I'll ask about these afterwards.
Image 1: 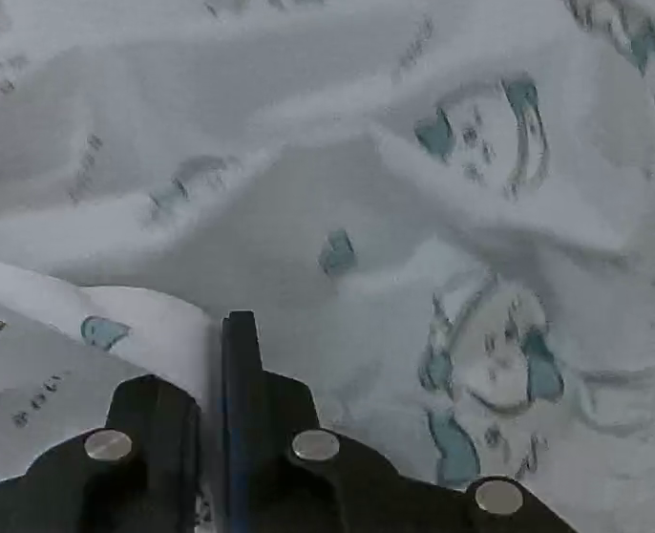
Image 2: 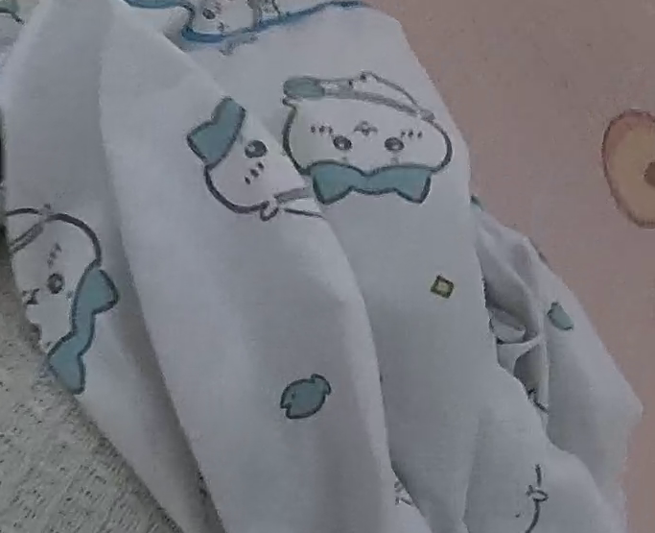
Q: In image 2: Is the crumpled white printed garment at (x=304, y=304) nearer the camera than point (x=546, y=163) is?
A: Yes.
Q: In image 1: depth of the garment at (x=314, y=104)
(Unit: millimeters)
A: 173 millimeters.
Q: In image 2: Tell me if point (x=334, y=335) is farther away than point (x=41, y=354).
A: No.
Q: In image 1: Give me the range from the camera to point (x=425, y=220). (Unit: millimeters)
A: 161 millimeters.
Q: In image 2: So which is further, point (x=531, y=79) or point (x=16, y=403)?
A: Point (x=531, y=79).
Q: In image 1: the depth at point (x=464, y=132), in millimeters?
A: 165 millimeters.
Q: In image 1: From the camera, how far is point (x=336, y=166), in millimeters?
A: 163 millimeters.
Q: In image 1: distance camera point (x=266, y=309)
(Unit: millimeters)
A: 154 millimeters.
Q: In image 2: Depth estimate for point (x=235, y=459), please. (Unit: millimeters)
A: 115 millimeters.
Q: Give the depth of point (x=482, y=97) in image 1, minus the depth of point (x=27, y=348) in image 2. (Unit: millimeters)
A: 33 millimeters.
